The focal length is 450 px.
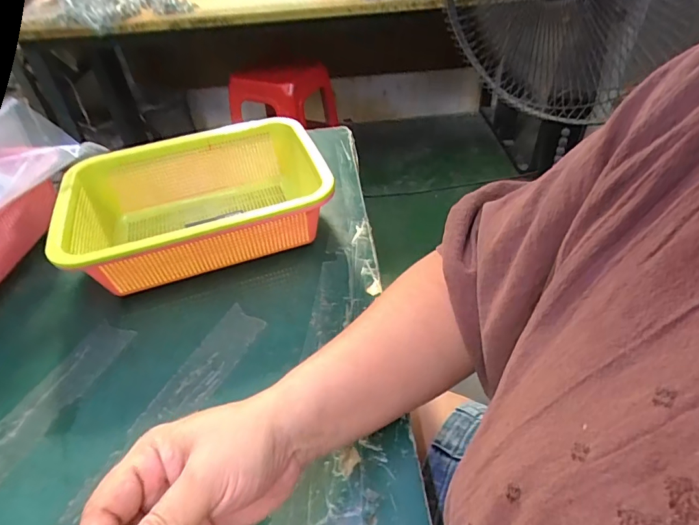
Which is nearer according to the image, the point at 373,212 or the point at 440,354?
the point at 440,354

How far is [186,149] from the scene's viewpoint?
519 millimetres

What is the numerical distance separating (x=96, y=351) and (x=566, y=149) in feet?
2.40

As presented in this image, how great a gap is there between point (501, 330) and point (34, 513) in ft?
1.10

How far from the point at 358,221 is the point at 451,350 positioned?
0.24 metres

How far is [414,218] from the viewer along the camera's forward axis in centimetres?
150.3

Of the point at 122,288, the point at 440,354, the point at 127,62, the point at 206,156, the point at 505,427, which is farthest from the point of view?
the point at 127,62

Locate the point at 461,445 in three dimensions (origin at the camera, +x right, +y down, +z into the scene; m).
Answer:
(0.111, 0.182, 0.443)

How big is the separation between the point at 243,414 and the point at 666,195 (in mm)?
222

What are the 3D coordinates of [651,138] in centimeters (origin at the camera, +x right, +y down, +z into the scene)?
(12.4, -5.1, 18.3)

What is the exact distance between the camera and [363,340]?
29.2 centimetres

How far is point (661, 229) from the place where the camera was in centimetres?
17.1

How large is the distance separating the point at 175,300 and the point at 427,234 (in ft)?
3.98

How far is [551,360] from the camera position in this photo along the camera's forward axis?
7.68 inches

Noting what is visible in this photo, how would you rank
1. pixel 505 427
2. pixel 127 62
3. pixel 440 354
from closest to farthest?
pixel 505 427 < pixel 440 354 < pixel 127 62

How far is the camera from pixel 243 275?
1.498 ft

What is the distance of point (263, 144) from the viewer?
0.54 metres

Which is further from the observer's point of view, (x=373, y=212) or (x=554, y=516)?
(x=373, y=212)

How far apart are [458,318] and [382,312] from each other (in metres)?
0.05

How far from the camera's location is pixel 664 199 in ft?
0.57

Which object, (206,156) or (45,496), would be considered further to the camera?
(206,156)

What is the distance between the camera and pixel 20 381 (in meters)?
0.39

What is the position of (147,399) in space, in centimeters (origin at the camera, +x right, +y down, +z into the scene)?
(-16.5, 11.2, 36.4)
